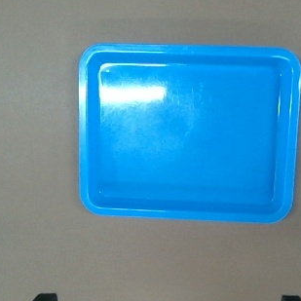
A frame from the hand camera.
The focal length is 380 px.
> Could you tell me the width of the blue tray located at (190,131) (inches)? Just the number.
13.2
